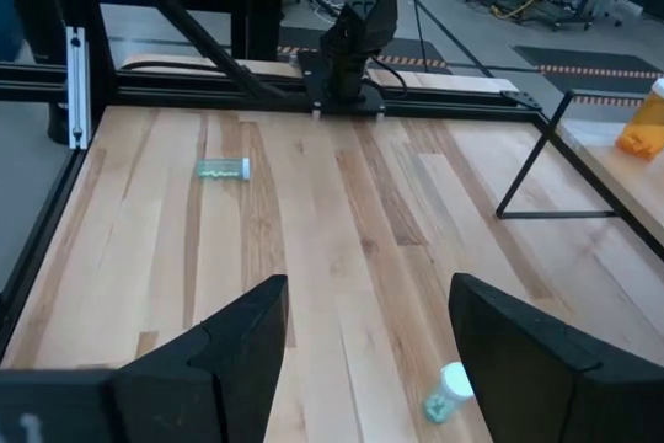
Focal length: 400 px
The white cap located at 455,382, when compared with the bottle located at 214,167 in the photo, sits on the right.
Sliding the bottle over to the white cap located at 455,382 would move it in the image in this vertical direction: down.
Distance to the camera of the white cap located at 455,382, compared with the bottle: closer.
